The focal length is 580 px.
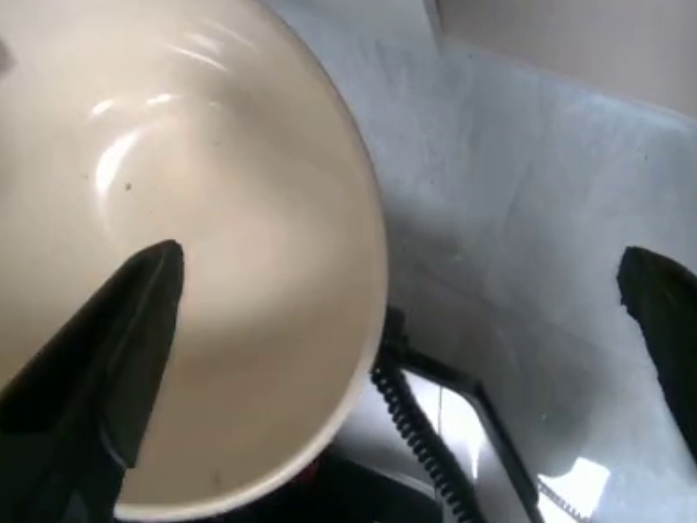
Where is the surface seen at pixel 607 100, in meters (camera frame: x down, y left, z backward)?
(-0.186, -0.298, -0.661)

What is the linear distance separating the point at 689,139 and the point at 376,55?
1.221ft

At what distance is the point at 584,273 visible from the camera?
2.211 ft

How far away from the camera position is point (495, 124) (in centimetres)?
68.8

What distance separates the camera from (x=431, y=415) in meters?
0.48

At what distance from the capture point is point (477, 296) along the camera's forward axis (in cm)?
70.7

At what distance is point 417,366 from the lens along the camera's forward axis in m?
0.49

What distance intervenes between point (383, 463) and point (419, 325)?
0.26m

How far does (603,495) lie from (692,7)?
54.6 centimetres

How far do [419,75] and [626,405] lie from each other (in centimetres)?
46.5

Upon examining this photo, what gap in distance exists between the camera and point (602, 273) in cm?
66.9

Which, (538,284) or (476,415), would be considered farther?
(538,284)

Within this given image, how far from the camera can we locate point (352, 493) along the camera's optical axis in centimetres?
50.5

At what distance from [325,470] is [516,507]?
167mm

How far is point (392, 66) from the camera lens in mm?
709

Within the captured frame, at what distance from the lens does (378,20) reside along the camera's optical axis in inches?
22.36

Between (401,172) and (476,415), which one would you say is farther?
(401,172)

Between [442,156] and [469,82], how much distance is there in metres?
0.09

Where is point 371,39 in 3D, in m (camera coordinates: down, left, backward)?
(-0.269, -0.029, -0.710)

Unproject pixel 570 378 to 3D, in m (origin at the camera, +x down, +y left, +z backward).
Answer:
(0.141, -0.267, -0.685)

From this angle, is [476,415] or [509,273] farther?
[509,273]
